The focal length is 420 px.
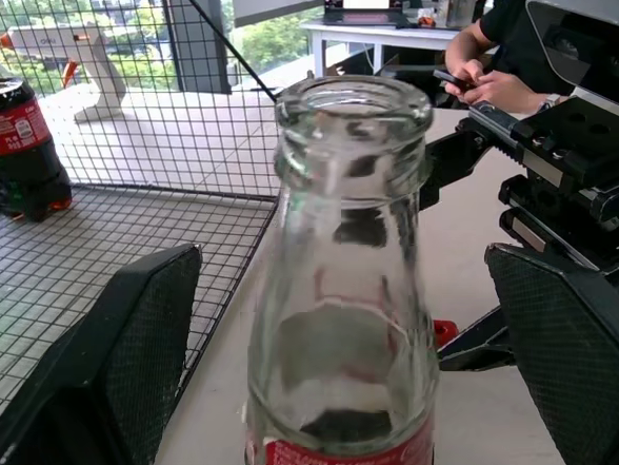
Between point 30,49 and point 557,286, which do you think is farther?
point 30,49

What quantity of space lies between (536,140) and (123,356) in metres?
0.139

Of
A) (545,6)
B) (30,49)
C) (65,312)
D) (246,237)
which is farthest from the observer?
(30,49)

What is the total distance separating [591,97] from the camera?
147mm

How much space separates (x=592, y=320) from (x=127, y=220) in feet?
1.131

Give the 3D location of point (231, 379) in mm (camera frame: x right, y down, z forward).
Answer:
(-42, 78, 221)

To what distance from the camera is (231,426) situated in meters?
0.199

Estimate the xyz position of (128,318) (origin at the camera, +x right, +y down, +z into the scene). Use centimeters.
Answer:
(-2.8, 1.3, 6.4)

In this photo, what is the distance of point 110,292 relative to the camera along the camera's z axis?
6.9cm

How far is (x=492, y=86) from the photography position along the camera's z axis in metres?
0.757

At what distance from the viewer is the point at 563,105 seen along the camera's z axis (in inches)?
5.76

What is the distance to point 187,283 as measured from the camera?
0.297ft

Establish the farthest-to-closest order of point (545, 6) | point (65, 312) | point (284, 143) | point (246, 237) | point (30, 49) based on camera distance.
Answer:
1. point (30, 49)
2. point (246, 237)
3. point (65, 312)
4. point (545, 6)
5. point (284, 143)

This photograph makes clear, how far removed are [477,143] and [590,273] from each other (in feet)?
0.338

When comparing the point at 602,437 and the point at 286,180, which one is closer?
the point at 602,437

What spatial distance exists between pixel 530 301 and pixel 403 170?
0.037 metres

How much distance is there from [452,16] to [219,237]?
4.183ft

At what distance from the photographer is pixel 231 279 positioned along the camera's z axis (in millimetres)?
284

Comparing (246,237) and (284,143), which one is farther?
(246,237)

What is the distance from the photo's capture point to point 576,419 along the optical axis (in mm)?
69

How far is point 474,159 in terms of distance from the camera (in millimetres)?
173

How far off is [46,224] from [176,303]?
329 millimetres

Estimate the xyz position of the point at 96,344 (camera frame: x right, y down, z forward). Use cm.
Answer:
(-3.1, 1.6, 5.9)
